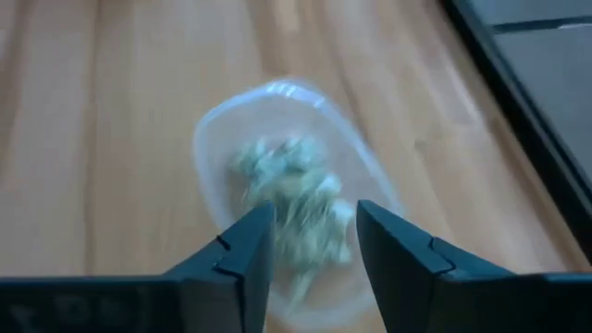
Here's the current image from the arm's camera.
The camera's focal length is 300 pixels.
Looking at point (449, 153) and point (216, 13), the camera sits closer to point (449, 153).
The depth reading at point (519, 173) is 0.248 m.
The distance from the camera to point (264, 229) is 0.080 m.
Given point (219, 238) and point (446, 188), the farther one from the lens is point (446, 188).
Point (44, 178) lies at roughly 0.211 m from the camera.
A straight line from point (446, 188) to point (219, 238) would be 0.214 m long.
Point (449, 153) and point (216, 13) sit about 0.252 m from each other.
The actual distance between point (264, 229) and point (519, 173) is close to 0.259 m.
